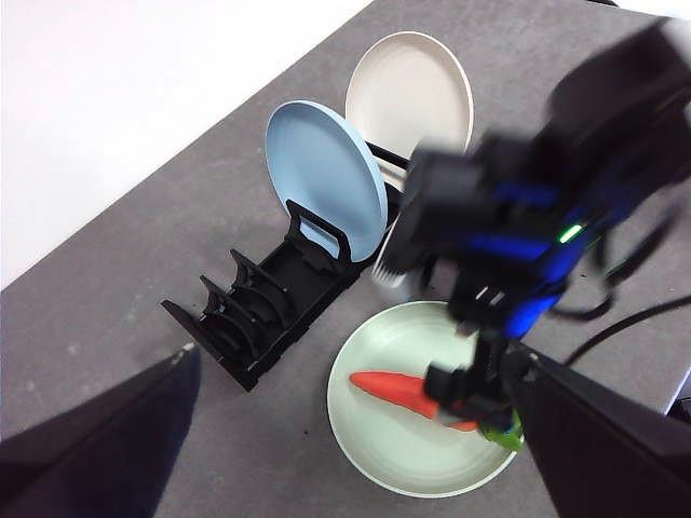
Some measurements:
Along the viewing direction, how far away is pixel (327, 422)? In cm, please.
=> 51.7cm
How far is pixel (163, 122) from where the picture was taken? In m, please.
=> 0.810m
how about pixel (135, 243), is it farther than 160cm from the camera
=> No
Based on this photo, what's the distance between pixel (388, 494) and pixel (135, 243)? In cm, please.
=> 51.7cm
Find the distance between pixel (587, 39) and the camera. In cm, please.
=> 80.0cm
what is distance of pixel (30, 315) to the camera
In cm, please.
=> 69.6cm
